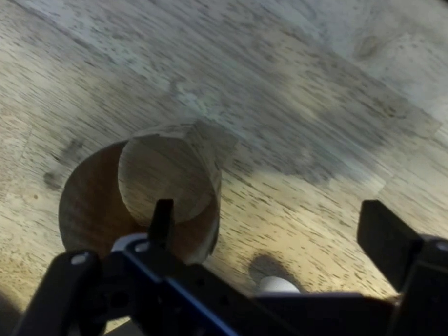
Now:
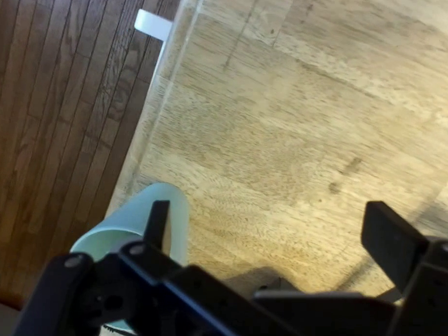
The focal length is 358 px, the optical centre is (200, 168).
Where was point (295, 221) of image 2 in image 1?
[9, 222]
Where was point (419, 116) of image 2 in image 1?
[154, 87]
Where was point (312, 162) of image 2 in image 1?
[16, 139]
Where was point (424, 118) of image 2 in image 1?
[161, 91]
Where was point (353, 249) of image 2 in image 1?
hidden
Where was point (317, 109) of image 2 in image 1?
[11, 56]
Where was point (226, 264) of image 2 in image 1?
out of view
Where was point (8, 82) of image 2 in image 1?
out of view
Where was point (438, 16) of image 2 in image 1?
out of view
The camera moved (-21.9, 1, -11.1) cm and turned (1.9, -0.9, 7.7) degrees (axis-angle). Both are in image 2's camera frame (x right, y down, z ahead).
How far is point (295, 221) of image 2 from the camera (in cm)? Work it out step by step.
Same point in image 1: (9, 222)
Lens distortion: small
With the camera's turn undone = (9, 222) rotated by (-1.9, 0.9, -7.7) degrees = (25, 258)
Shift in x = 25 - 295 = -270 px
Pixels from centre = 25 - 200 = -175 px
Depth = (focal length * move right - pixels from centre * move ahead) / shift = (358 * (-21.9) - (-175) * (-11.1)) / (-270) = (-7840.2 - 1942.5) / (-270) = -9782.7 / (-270) = 36.2 cm
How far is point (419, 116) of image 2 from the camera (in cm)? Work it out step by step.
Same point in image 1: (154, 87)
Lens distortion: small
With the camera's turn undone = (154, 87) rotated by (-1.9, 0.9, -7.7) degrees = (150, 106)
Shift in x = 150 - 419 = -269 px
Pixels from centre = 150 - 200 = -50 px
Depth = (focal length * move right - pixels from centre * move ahead) / shift = (358 * (-21.9) - (-50) * (-11.1)) / (-269) = (-7840.2 - 555) / (-269) = -8395.2 / (-269) = 31.2 cm
